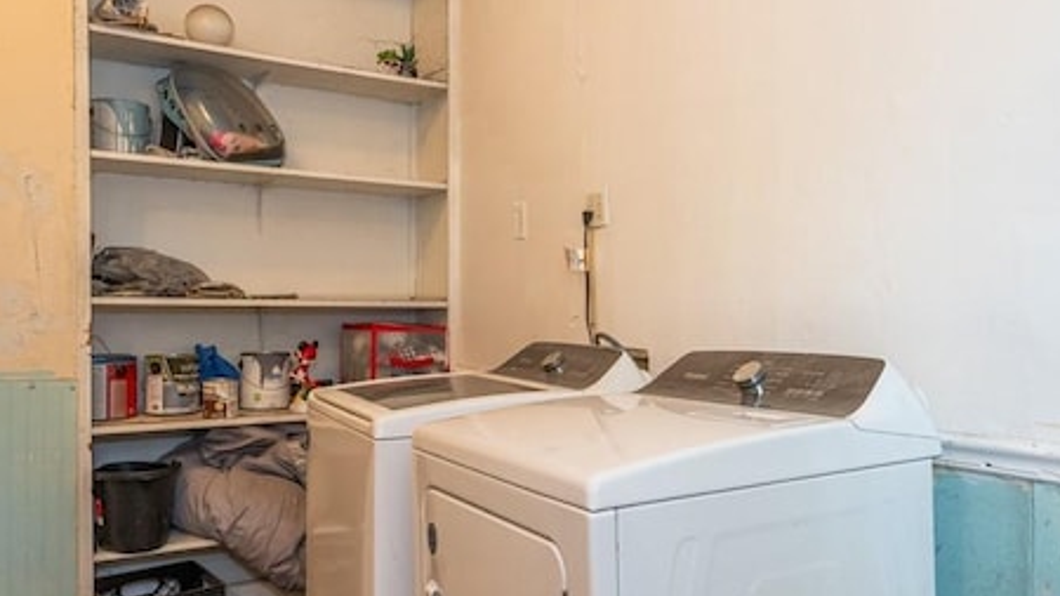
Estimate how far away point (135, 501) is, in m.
2.588
